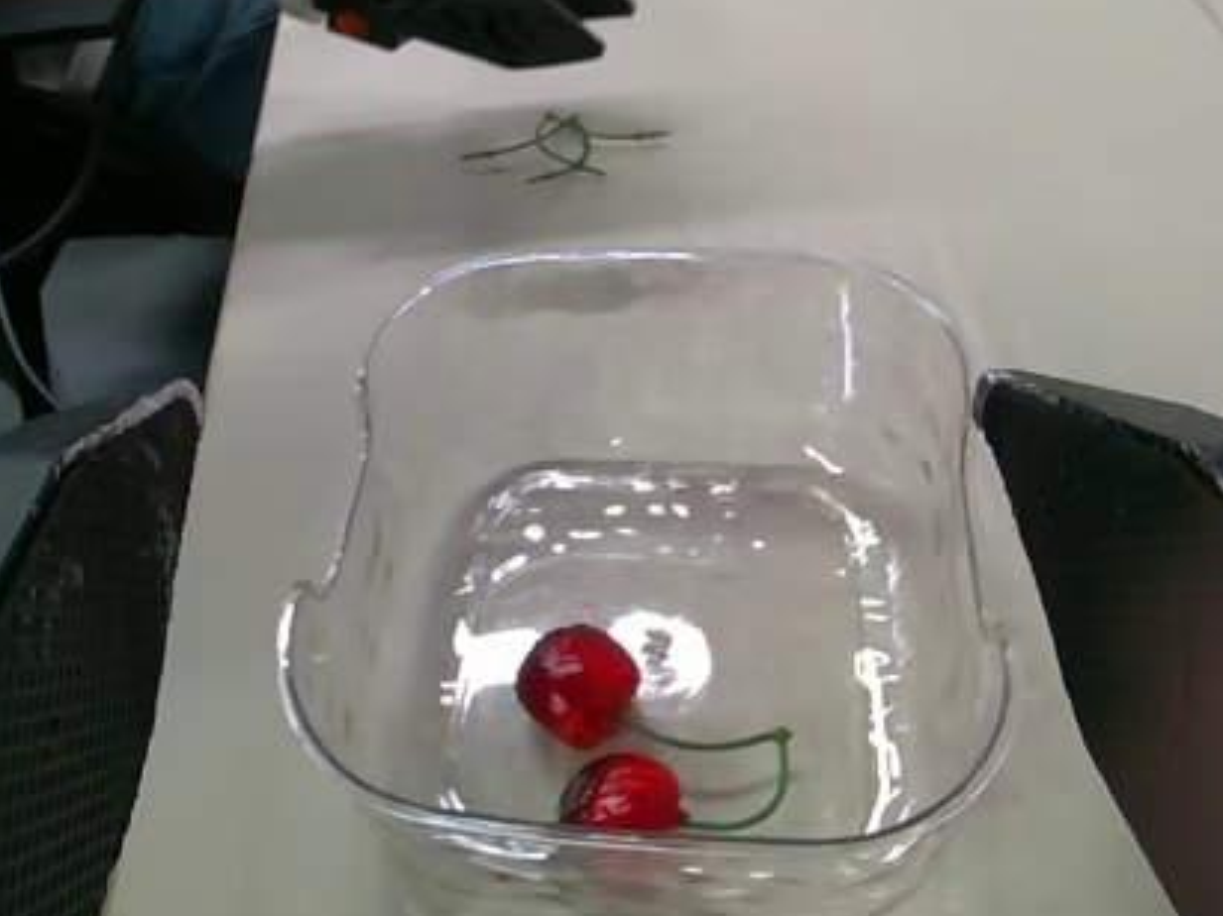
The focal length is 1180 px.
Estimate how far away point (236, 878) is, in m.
0.296
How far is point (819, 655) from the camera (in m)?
0.304
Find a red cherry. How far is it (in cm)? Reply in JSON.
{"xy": [578, 682], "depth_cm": 28.7}
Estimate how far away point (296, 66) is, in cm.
54.4
